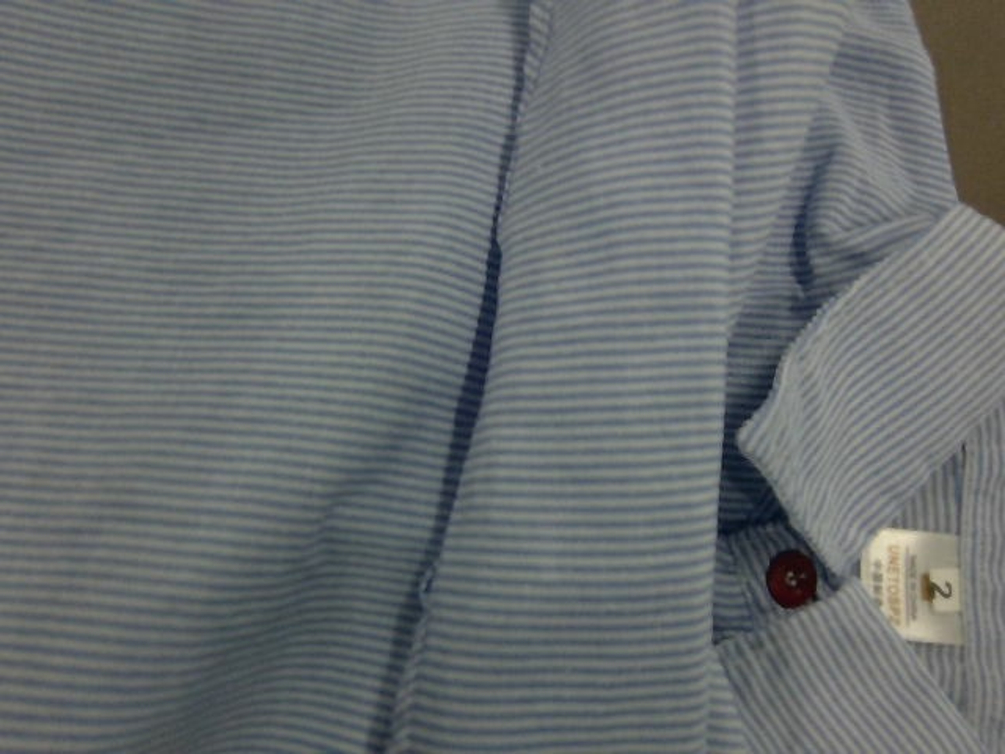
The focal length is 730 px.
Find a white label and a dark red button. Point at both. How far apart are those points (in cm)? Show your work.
White label: at (911, 575), depth ≈ 17.2 cm
Dark red button: at (792, 578), depth ≈ 16.3 cm
Offset in the image plane ≈ 3.2 cm
Depth offset = 17.2 − 16.3 = 0.9 cm
Distance = √(offset in the image plane² + depth offset²) = √(3.2² + 0.9²) = 3.3 cm
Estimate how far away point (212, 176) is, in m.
0.169
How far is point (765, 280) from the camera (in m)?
0.179
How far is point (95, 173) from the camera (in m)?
0.166
